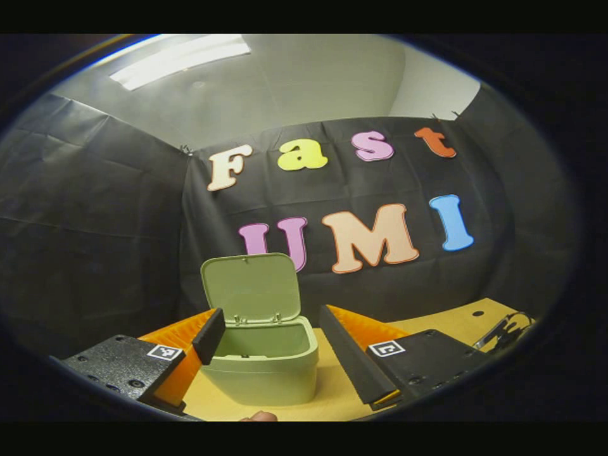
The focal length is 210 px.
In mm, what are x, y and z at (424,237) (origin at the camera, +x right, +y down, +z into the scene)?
(491, 42, 706)

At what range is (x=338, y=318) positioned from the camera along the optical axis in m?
0.13

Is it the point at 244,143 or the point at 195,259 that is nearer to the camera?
the point at 195,259

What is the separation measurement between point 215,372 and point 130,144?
1055 millimetres

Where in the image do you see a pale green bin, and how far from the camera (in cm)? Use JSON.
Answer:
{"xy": [264, 364], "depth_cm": 21.2}

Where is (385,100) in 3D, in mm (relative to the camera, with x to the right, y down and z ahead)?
(1029, -1655, 1730)

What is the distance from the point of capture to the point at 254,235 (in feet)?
2.76

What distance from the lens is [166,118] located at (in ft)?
4.30

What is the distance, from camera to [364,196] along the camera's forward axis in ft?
2.63

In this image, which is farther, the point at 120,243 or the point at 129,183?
the point at 129,183

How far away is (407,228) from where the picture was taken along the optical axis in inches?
28.57

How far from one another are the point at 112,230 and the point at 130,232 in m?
0.09

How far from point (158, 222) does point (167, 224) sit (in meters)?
0.07

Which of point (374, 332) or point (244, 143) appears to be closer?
point (374, 332)

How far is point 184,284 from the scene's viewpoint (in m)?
0.85

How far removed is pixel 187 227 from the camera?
0.92m

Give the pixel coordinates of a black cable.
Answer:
(503, 329)

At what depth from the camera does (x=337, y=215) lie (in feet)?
2.60

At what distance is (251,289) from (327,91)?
2313 millimetres
